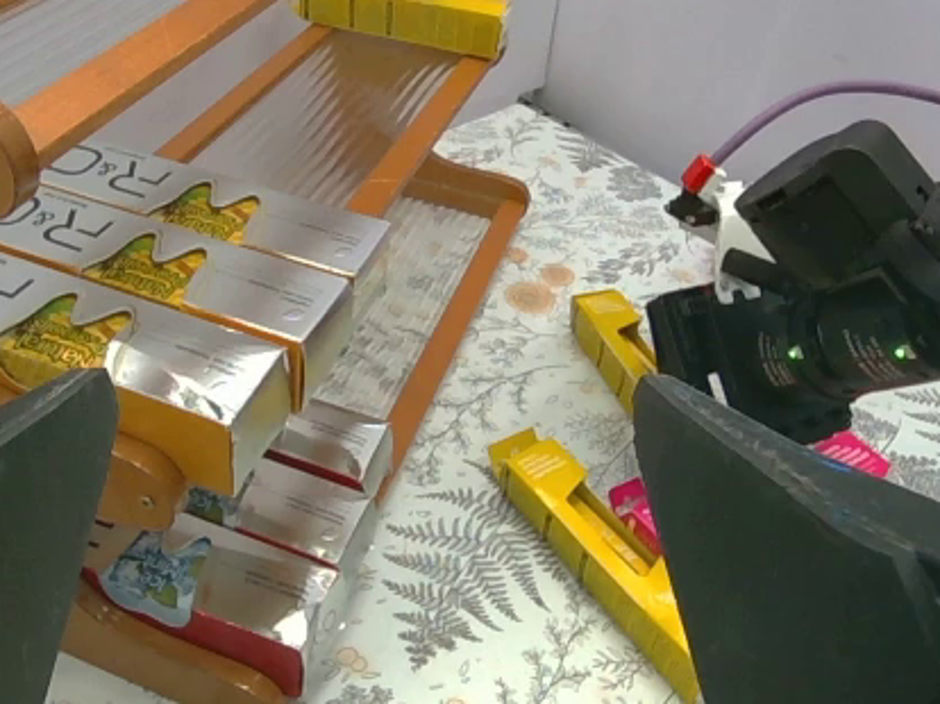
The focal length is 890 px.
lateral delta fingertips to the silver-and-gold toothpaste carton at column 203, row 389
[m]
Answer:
left 0.062 meters
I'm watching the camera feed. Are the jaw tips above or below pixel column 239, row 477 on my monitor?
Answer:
above
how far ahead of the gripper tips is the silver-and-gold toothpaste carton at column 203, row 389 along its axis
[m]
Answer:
roughly 0.094 meters
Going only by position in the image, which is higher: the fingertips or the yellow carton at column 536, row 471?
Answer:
the fingertips
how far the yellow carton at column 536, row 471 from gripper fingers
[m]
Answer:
roughly 0.390 meters
